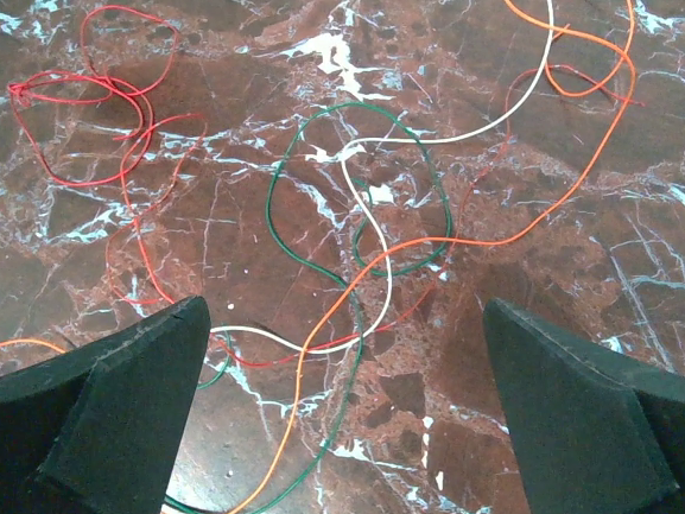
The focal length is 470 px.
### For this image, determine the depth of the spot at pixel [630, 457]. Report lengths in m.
0.070 metres.

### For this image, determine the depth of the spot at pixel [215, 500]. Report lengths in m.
0.267 metres.

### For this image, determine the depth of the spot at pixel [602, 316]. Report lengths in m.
0.278 metres.

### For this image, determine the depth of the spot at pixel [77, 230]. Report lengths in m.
0.327 metres.

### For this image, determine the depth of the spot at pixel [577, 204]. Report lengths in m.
0.302 metres.

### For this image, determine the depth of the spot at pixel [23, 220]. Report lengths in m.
0.333 metres.

